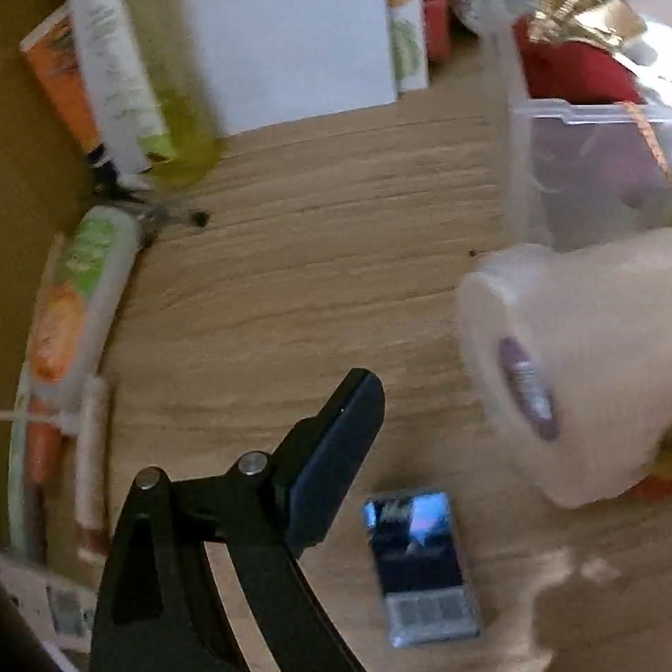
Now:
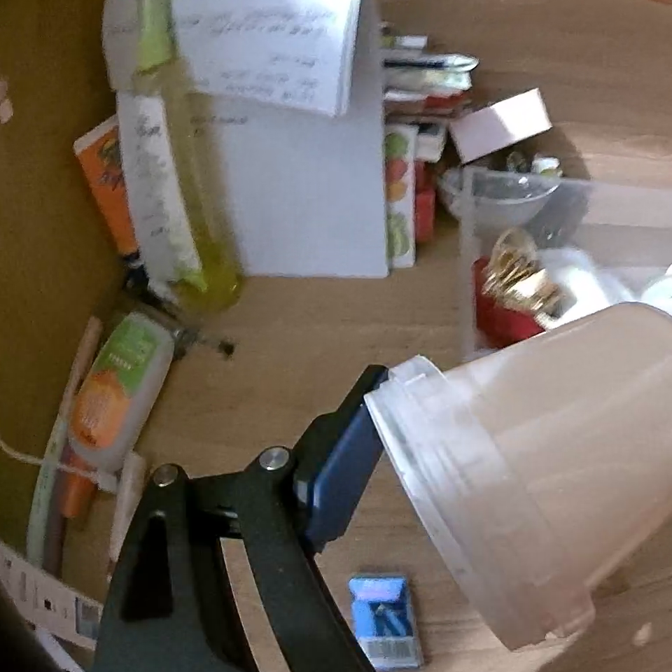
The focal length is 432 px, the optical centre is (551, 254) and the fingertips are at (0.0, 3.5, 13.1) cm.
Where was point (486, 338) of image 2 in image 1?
[544, 89]
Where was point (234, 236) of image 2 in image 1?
[208, 95]
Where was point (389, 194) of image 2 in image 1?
out of view
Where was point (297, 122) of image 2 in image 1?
out of view
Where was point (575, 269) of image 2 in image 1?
[648, 23]
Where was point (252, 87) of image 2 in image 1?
out of view
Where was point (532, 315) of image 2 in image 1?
[608, 51]
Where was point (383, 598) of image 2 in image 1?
[415, 529]
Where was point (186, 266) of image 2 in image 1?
[148, 133]
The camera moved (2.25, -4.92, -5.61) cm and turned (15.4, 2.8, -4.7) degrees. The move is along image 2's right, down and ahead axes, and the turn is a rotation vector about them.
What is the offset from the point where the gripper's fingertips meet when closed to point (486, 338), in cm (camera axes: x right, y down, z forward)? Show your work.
Match in image 1: (544, 89)
Lens distortion: small
Corrected for the turn = (544, 89) rotated by (-15.4, -2.8, 4.7) degrees = (532, 211)
Disparity in y = 211 - 338 = -127 px
Pixels from centre = 211 - 254 = -43 px
Depth = (focal length * move down - pixels from centre * move ahead) / disparity = (432 * (-4.92) - (-43) * (-5.61)) / (-127) = (-2125.44 - 241.23) / (-127) = -2366.67 / (-127) = 18.6 cm
Right of the camera = (x - centre x) * depth / focal length = (486 - 551) * 18.6 / 432 = -2.8 cm
Down from the camera = (y - centre y) * depth / focal length = (338 - 254) * 18.6 / 432 = 3.6 cm
From the fingertips = (right, down, depth) - fingertips = (-2.8, 3.6, 18.6) - (0.0, 3.5, 13.1) = (-2.8, 0.1, 5.5) cm
Between the fingers? no
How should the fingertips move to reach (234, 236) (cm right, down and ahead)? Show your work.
Match in image 1: (208, 95)
Lens distortion: too large to triangulate
Estimated depth ~ 24.9 cm
Right of the camera ~ -22.9 cm
Down from the camera ~ -1.3 cm
From the fingertips = (right, down, depth) - fingertips = (-22.9, -1.3, 24.9) - (0.0, 3.5, 13.1) = (-22.9, -4.8, 11.8) cm
Between the fingers? no
